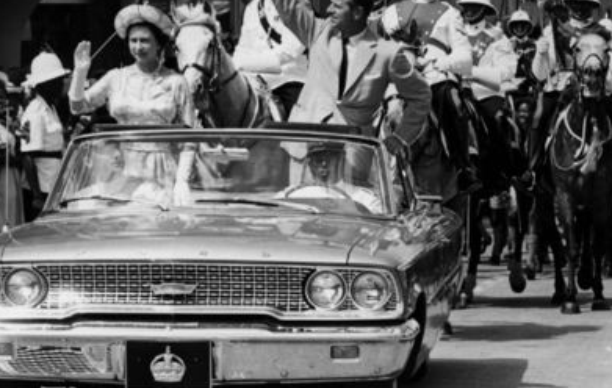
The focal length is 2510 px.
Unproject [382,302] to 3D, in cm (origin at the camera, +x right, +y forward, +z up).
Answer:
(34, 1130, -49)

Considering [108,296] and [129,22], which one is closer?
[108,296]

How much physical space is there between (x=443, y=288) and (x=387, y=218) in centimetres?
72

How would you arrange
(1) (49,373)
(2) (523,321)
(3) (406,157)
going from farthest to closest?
(2) (523,321) > (3) (406,157) > (1) (49,373)

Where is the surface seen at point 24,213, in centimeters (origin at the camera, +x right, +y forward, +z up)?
(-217, 1933, -15)

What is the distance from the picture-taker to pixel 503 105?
20661 mm

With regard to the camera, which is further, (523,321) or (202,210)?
(523,321)

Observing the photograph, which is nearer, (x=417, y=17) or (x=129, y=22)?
(x=129, y=22)

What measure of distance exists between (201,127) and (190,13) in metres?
1.76

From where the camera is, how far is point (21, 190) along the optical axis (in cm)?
1911

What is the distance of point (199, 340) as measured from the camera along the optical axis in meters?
11.1

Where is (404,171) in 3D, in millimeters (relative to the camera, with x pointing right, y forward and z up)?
(527, 13449, 121)

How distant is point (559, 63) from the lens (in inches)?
781

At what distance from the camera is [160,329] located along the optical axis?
36.6 ft

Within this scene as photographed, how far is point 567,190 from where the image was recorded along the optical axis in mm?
19769

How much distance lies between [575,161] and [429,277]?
24.9ft

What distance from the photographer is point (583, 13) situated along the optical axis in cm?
2032

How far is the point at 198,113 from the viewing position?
15.3 meters

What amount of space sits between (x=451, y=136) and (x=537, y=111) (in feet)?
6.69

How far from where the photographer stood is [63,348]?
36.6 ft

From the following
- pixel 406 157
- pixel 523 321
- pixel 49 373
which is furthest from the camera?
pixel 523 321

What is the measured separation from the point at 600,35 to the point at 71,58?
12596 mm

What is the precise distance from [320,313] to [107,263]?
38.7 inches
